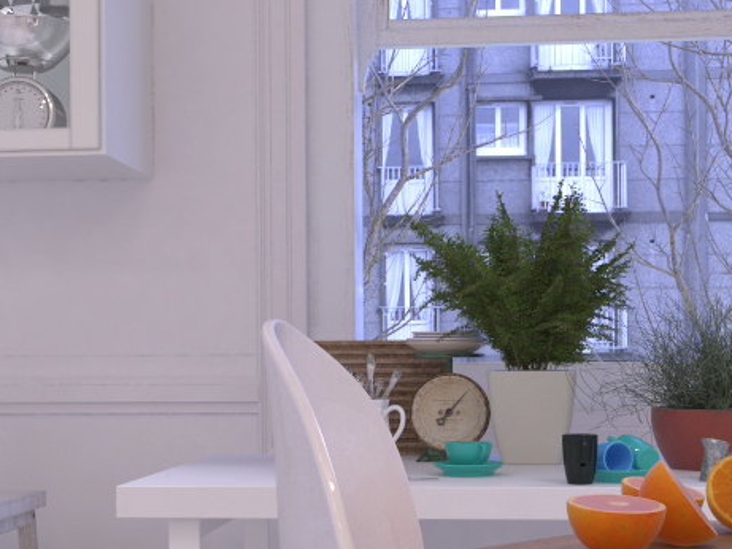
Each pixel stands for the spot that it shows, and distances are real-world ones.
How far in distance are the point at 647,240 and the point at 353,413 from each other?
5.52 m

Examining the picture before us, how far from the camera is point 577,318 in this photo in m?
2.50

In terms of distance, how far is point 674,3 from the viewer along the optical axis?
10.9ft

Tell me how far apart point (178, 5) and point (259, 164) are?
0.42m

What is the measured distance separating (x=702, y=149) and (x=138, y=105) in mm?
3877

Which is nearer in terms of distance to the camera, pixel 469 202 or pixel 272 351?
pixel 272 351

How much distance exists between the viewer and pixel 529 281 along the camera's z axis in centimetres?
256

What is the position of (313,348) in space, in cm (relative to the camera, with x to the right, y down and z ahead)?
(-4, 5, 104)

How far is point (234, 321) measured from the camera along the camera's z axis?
3220 mm

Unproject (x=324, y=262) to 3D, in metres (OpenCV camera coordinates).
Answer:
(-0.09, -0.03, 3.24)

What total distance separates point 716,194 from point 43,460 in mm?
4026

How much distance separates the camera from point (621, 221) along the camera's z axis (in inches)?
254

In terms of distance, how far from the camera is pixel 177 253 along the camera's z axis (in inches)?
128

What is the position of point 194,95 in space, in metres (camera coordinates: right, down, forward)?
(-0.39, -0.41, 3.26)

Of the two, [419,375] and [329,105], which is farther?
[329,105]

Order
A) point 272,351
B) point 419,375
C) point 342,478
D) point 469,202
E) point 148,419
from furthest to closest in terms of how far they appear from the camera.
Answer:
point 469,202 → point 148,419 → point 419,375 → point 342,478 → point 272,351

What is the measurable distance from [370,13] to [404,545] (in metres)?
2.38

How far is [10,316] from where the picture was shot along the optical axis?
3.27 m

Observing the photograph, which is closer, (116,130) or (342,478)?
(342,478)

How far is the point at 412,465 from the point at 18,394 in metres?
1.11

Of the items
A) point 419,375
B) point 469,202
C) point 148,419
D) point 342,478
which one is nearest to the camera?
point 342,478

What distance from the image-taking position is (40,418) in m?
3.25

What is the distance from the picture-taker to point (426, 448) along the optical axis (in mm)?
2856
